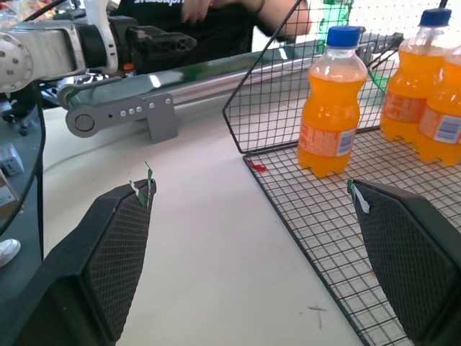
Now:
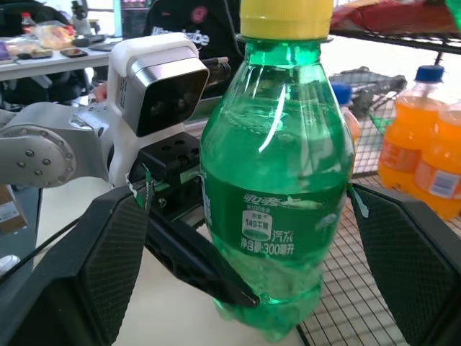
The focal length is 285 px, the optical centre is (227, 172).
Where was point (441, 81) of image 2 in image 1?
[447, 24]
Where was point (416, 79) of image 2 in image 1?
[421, 24]
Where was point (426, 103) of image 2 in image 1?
[431, 49]
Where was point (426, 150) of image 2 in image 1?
[431, 97]
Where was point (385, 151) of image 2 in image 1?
[388, 103]
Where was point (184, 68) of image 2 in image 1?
out of view
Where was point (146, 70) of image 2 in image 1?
out of view
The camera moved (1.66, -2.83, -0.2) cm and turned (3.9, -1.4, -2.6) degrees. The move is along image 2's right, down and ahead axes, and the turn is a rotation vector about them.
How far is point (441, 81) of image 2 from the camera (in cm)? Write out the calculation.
In image 1: (447, 24)
Lens distortion: small
With the camera's turn undone = (447, 24) rotated by (-3.9, 1.4, 2.6) degrees = (457, 55)
Parallax in y = 55 − 81 = -26 px
Pixels from centre = 55 − 172 = -117 px
Depth = (focal length × move down − pixels from centre × move ahead) / parallax = (285 × (-2.83) − (-117) × (-0.2)) / (-26) = (-806.55 − 23.4) / (-26) = -829.95 / (-26) = 31.9 cm
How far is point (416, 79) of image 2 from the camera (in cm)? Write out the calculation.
In image 1: (421, 24)
Lens distortion: small
With the camera's turn undone = (421, 24) rotated by (-3.9, 1.4, 2.6) degrees = (431, 54)
Parallax in y = 54 − 79 = -25 px
Pixels from centre = 54 − 172 = -118 px
Depth = (focal length × move down − pixels from centre × move ahead) / parallax = (285 × (-2.83) − (-118) × (-0.2)) / (-25) = (-806.55 − 23.6) / (-25) = -830.15 / (-25) = 33.2 cm
